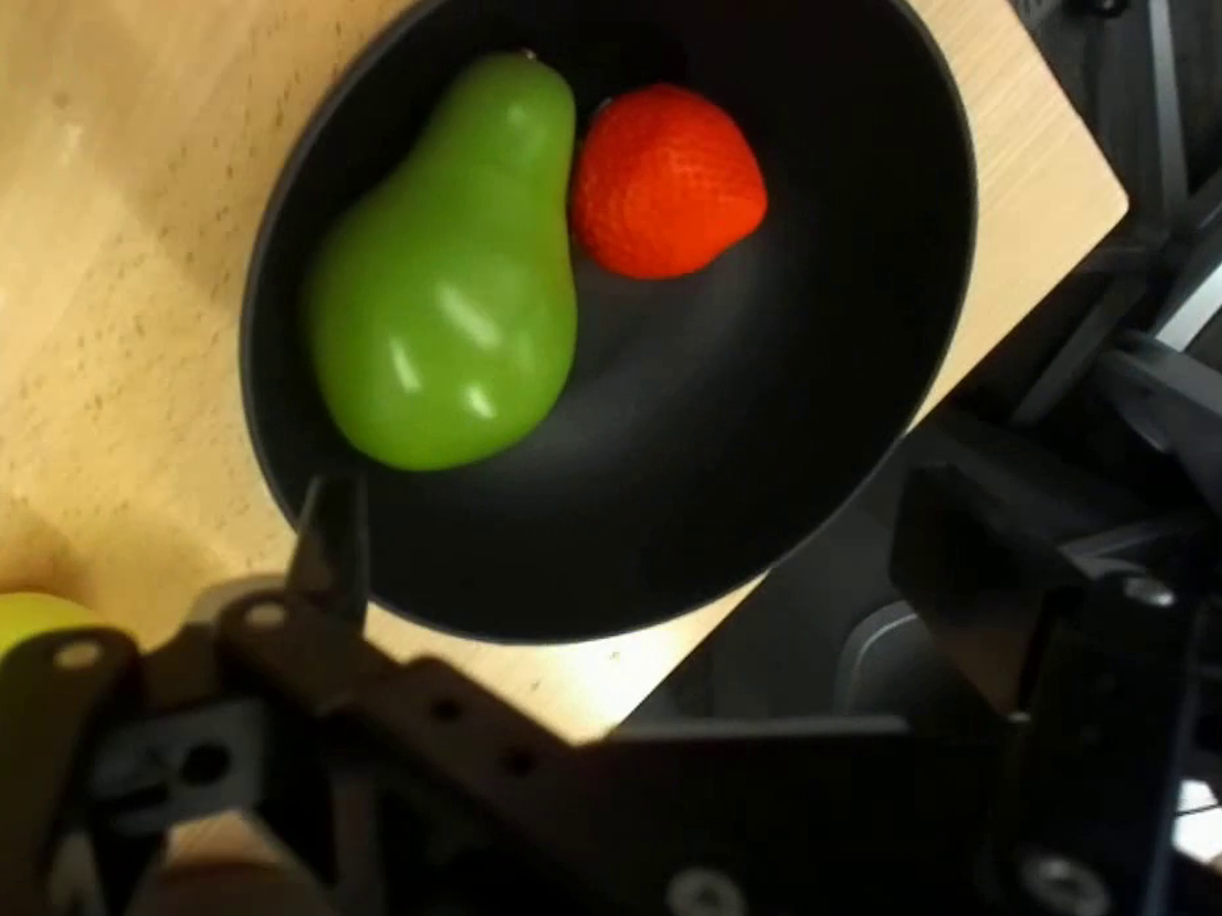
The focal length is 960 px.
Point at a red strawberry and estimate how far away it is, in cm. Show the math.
Position in the image: (672, 195)
Endpoints: (581, 240), (736, 127)
Size in the image = √((736 - 581)² + (240 - 127)²) = 192 px
Real size ≈ 4.3 cm
Distance = focal length · real size / size in the image = 960 · 4.3 / 192 = 21.5 cm
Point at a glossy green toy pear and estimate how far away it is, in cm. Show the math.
Position in the image: (438, 280)
Endpoints: (439, 104), (441, 468)
Size in the image = √((441 - 439)² + (468 - 104)²) = 364 px
Real size ≈ 8.1 cm
Distance = focal length · real size / size in the image = 960 · 8.1 / 364 = 21.4 cm
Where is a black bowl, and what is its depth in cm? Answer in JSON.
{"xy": [753, 372], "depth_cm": 28.6}
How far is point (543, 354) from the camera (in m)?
0.214
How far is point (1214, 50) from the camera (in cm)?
132.2
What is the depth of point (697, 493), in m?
0.278
